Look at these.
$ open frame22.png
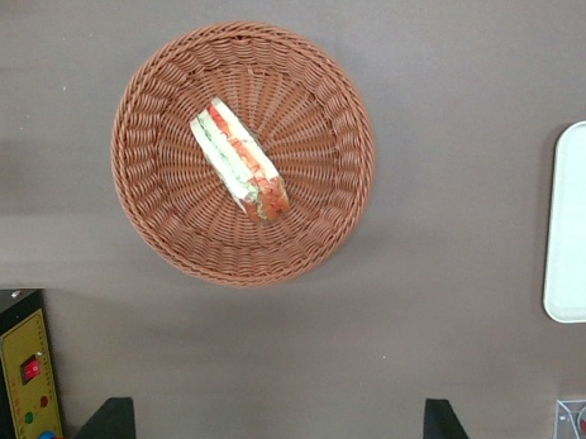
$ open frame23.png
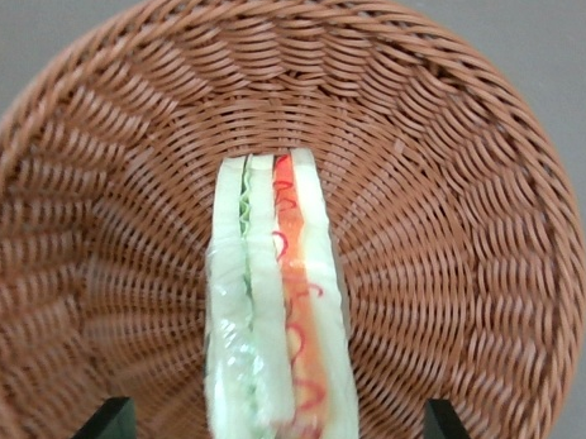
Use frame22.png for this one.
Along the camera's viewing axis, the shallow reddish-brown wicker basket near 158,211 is 59.7 centimeters out.
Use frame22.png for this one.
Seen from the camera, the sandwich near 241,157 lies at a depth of 51.0 centimeters.
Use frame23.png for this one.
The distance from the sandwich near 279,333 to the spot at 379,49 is 14.1 centimeters.
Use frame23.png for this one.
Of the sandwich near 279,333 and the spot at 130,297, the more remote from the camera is the spot at 130,297.
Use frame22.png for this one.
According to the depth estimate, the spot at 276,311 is 64.9 centimeters from the camera.
